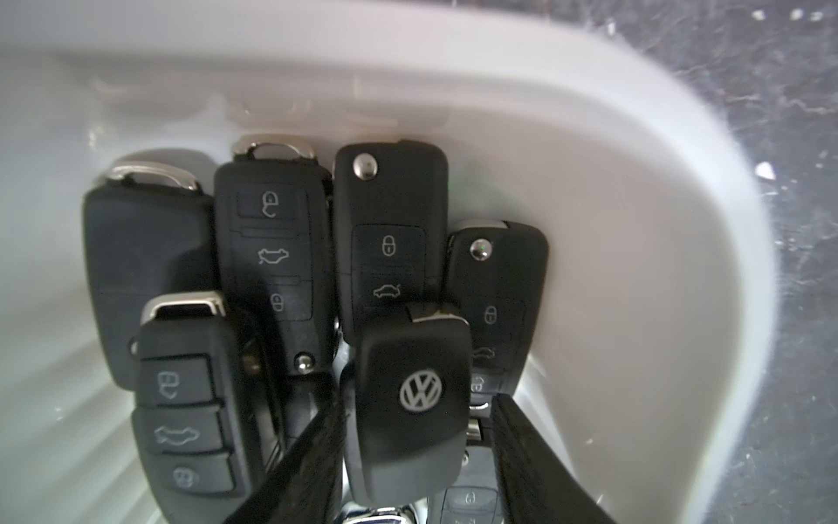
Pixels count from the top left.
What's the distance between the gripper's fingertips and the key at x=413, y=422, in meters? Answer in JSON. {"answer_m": 0.017}
